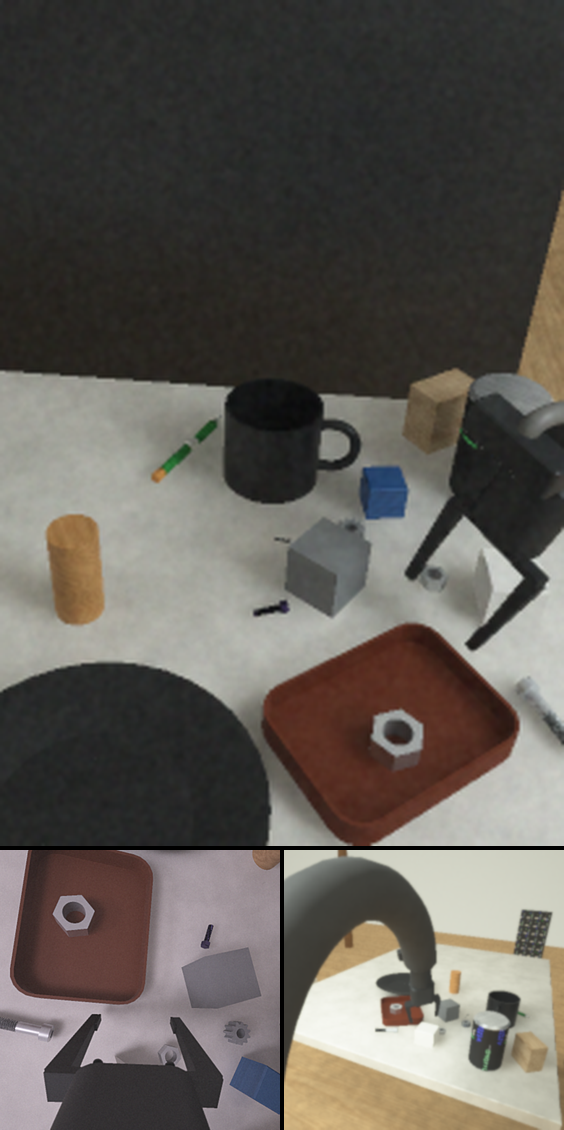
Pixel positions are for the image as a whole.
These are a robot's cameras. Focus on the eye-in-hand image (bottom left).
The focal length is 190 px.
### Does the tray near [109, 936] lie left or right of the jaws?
I'm going with left.

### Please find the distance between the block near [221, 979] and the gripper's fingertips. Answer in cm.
8.3 cm, roughly.

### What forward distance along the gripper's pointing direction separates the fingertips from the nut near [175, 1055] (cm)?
1.1 cm from the fingertips.

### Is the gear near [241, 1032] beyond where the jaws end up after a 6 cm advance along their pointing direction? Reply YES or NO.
NO.

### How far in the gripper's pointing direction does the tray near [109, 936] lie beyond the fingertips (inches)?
The tray near [109, 936]: 1.9 in.

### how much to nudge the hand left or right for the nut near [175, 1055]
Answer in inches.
From here, 1.6 in to the right.

